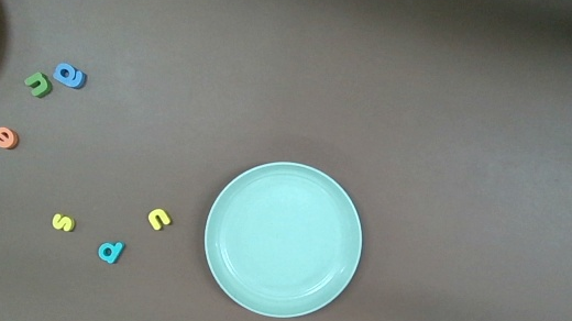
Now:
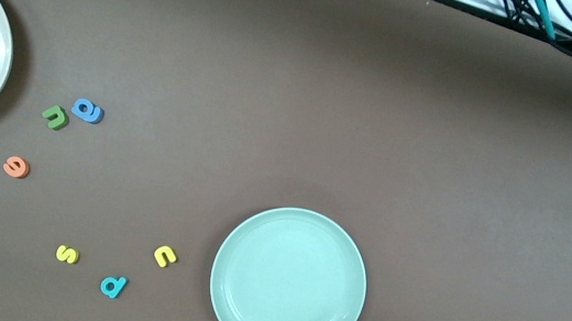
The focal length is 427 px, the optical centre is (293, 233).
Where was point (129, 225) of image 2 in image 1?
[121, 190]
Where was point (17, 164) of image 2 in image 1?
[5, 135]
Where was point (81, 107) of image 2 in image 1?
[63, 72]
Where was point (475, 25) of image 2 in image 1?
out of view
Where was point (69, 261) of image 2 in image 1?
[66, 229]
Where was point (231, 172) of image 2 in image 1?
[219, 129]
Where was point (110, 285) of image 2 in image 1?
[107, 250]
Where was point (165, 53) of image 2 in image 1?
[143, 10]
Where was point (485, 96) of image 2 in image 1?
[479, 33]
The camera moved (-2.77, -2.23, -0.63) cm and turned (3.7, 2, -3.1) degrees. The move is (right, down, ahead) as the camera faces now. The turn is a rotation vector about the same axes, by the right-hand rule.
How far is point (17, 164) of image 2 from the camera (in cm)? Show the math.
In image 1: (5, 135)
Lens distortion: small
Without the rotation = (5, 135) rotated by (-3.7, -2, 3.1) degrees = (-8, 146)
Parallax in x = -8 - 17 = -25 px
Pixels from centre = -8 - 293 = -301 px
Depth = (focal length · move right - pixels from centre · move ahead) / parallax = (427 · (-2.77) - (-301) · (-0.63)) / (-25) = (-1182.79 - 189.63) / (-25) = -1372.42 / (-25) = 54.9 cm
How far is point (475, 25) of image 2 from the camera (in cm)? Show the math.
In image 1: out of view, so can't triangulate
Depth ≈ 55.8 cm
